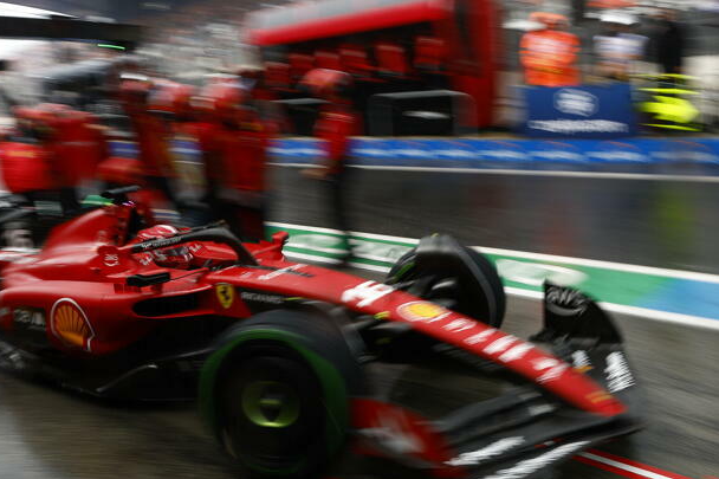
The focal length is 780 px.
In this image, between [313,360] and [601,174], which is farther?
[601,174]

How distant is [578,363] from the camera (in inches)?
144

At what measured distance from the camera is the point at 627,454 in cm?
345

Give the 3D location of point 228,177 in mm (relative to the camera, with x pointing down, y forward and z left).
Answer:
(-547, 6885, 1162)

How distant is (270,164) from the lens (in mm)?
7118

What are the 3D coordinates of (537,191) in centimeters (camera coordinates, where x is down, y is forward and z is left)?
(-60, 985, -216)

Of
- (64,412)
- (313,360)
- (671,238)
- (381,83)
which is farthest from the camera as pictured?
(381,83)

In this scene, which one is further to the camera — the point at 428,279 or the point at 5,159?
the point at 5,159

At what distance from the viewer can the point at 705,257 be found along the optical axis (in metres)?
6.73

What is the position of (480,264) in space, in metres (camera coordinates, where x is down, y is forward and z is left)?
(0.13, 4.21, -0.63)

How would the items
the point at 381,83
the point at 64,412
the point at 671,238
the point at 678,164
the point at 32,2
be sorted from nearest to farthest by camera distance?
1. the point at 64,412
2. the point at 671,238
3. the point at 678,164
4. the point at 381,83
5. the point at 32,2

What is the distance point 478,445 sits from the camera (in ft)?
9.67

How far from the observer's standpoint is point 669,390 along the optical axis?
163 inches

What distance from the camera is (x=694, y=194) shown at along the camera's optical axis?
900 centimetres

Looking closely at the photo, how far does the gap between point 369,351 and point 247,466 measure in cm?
82

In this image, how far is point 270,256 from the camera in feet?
14.3

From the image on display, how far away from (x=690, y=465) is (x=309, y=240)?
5.56m

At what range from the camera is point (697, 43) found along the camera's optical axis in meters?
12.1

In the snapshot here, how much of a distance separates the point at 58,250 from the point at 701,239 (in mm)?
5484

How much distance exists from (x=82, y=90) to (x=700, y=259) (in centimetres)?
1726

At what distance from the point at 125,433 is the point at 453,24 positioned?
1107cm

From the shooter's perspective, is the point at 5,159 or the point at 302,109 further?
the point at 302,109

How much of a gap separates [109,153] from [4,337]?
173 inches
